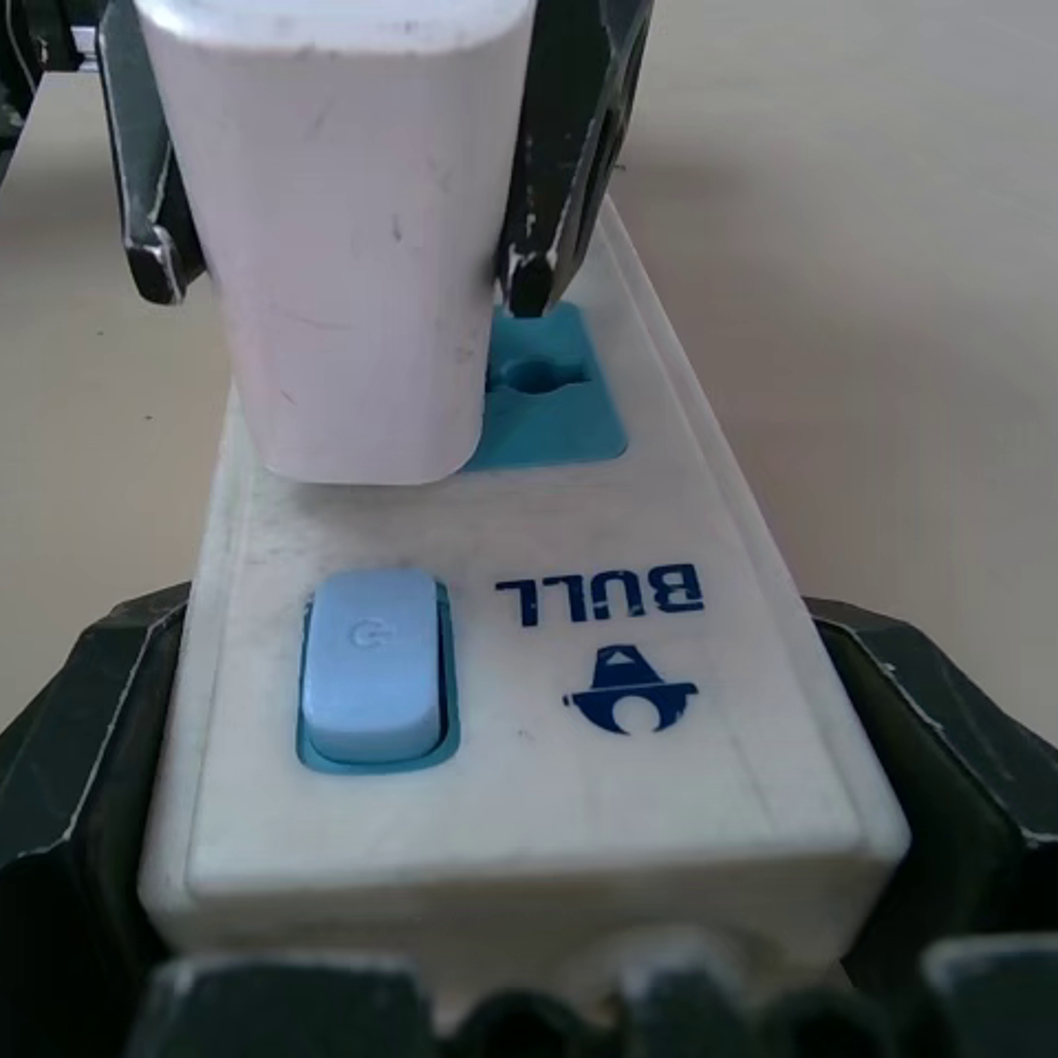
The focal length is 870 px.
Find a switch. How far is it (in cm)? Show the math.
Pixel: (373, 706)
Edge pixels: (305, 666), (439, 666)
Span in pixels = 439 - 305 = 134 px
Real span ≈ 1.1 cm
Distance = focal length × real span / span in pixels = 870 × 1.1 / 134 = 7.1 cm
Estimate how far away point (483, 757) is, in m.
0.07
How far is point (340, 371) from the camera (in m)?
0.08
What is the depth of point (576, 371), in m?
0.10
